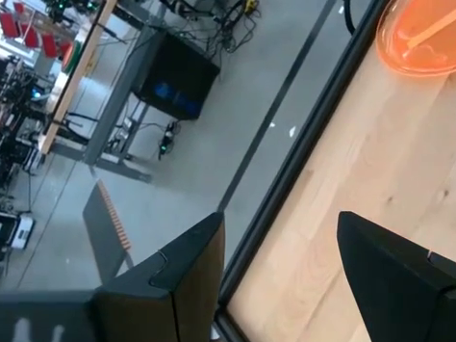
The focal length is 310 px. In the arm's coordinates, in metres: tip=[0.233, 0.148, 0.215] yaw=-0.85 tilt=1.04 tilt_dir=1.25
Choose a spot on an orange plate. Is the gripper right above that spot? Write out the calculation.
Orange plate: at (451, 35)
Where the gripper would land: (443, 294)
Offset right in the picture ≈ 0.078 m
Offset up in the picture ≈ 0.251 m
Picture right, in the arm's axes = (cos(yaw), sin(yaw)) = (cos(-0.85), sin(-0.85)) = (0.660, -0.751)
Picture up, in the arm's axes = (-sin(yaw), cos(yaw)) = (0.751, 0.660)
Move = offset right × picture right + offset up × picture up = 0.078 × (0.660, -0.751) + 0.251 × (0.751, 0.660) = (0.240, 0.107) m
New position = tip + move = (0.233, 0.148) + (0.240, 0.107) = (0.473, 0.255) m
Distance to move = √(0.240² + 0.107²) = 0.263 m
Lined up (within 0.02 m)? 0.263 ≥ 0.02, so no
